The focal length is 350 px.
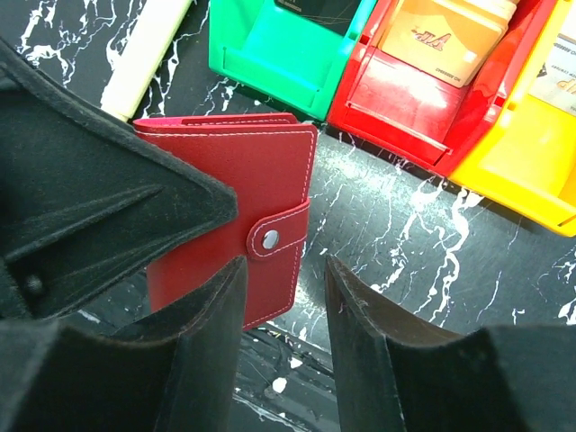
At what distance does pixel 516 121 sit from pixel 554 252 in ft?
0.430

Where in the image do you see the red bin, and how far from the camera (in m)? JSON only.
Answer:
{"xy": [441, 37], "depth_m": 0.314}

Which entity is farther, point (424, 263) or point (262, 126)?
point (424, 263)

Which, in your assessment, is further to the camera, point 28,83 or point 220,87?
point 220,87

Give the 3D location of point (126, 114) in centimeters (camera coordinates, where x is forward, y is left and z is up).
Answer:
(34.9, 16.1, 10.5)

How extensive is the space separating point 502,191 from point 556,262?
10.5cm

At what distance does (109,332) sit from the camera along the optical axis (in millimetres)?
371

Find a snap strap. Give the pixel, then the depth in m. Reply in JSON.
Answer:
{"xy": [271, 238], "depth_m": 0.164}

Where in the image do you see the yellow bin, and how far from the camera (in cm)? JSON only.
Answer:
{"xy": [558, 81], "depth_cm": 31.1}

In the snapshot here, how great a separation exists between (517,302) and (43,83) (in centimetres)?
39.7

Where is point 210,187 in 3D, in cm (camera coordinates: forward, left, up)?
(13.0, 2.9, 1.2)

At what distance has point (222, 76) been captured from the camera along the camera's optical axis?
35.7 cm

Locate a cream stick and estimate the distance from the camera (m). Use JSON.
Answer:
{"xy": [145, 54], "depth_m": 0.335}

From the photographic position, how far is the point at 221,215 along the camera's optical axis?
0.456 feet

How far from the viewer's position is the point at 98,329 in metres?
0.372

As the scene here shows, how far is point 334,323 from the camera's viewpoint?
0.113 meters

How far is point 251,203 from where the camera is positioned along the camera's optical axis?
152 millimetres

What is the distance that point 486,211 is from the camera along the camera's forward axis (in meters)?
0.341

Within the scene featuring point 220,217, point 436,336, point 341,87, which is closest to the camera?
point 436,336

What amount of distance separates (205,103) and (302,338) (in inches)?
10.20

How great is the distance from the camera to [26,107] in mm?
87

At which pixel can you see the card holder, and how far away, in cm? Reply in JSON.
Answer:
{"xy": [235, 180], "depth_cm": 14.2}
